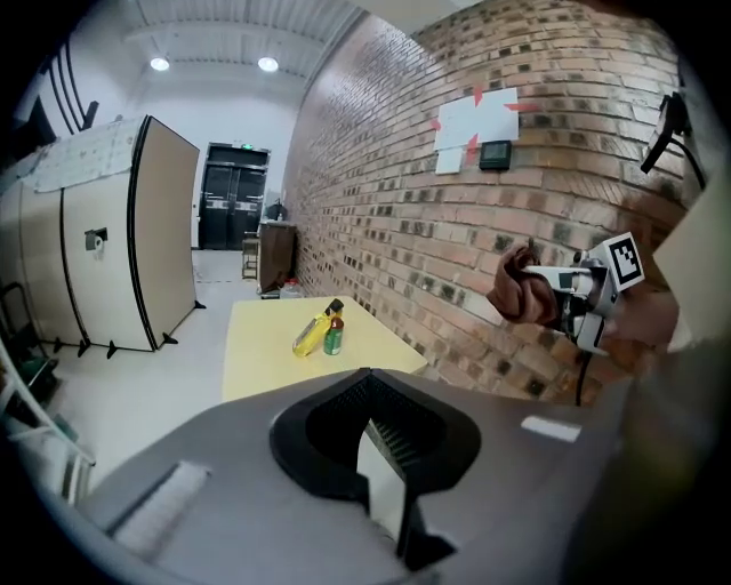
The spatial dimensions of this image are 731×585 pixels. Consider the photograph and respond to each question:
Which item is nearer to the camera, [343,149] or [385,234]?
[385,234]

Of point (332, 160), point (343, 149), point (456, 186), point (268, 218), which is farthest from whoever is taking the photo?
point (268, 218)

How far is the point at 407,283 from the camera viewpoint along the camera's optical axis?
26.10 inches

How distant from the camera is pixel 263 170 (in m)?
3.96

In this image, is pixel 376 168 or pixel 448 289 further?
pixel 376 168

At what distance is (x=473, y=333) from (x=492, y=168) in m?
0.48

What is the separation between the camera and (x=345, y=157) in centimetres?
108.5

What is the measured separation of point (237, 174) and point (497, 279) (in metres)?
6.01

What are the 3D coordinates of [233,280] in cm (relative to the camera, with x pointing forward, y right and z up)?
(262.6, -238.2, 12.8)

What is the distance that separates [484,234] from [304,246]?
189.6 centimetres

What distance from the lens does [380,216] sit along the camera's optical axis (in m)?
0.78

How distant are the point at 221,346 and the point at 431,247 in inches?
72.46

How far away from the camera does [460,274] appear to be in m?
0.48

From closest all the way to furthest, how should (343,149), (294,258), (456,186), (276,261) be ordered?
(456,186) < (343,149) < (276,261) < (294,258)

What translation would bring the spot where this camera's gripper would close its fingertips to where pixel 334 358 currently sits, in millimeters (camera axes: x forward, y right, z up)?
(399, -111, -167)

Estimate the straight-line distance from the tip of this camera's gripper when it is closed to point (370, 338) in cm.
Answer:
56.0

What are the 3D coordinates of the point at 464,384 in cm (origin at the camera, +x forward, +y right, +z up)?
(46.1, 30.7, -30.7)

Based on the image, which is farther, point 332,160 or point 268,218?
point 268,218

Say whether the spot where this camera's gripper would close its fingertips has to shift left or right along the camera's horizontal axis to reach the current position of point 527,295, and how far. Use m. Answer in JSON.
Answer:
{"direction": "right", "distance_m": 0.198}

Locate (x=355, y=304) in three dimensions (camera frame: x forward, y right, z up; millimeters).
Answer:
(928, -62, -91)

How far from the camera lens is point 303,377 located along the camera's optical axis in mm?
407

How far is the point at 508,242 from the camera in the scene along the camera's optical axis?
359 millimetres

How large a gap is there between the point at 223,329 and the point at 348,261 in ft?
5.17

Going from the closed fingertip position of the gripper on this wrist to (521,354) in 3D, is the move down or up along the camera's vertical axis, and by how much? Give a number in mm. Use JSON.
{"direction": "down", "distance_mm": 117}

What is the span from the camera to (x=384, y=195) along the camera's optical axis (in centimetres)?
75.5

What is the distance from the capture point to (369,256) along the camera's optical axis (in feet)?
2.84

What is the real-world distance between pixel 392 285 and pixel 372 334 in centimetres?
22.3
